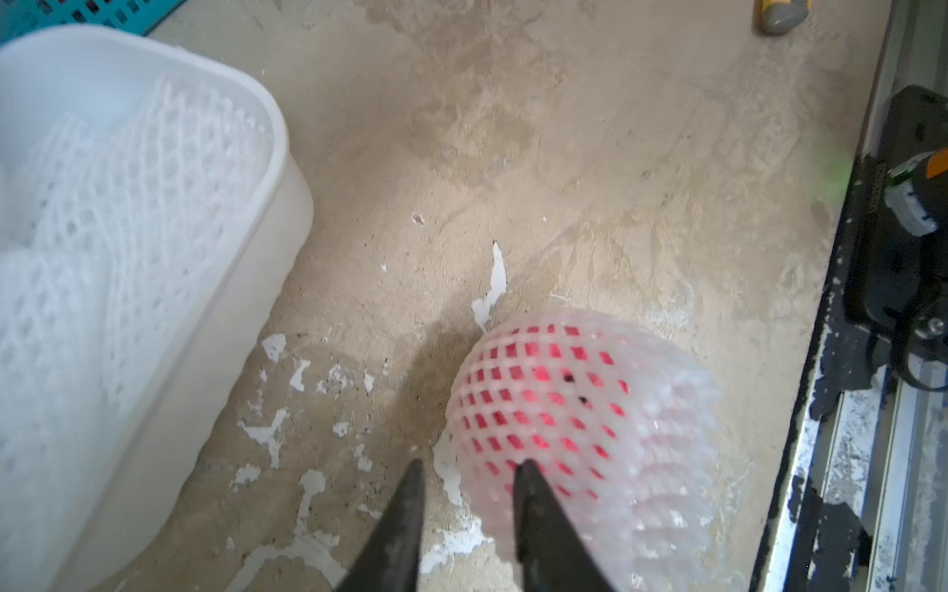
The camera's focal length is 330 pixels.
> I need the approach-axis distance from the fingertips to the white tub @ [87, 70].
14.7 centimeters
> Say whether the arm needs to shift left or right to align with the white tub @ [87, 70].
left
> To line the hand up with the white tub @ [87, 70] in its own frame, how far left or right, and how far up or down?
20.6 centimeters left, then 10.7 centimeters up
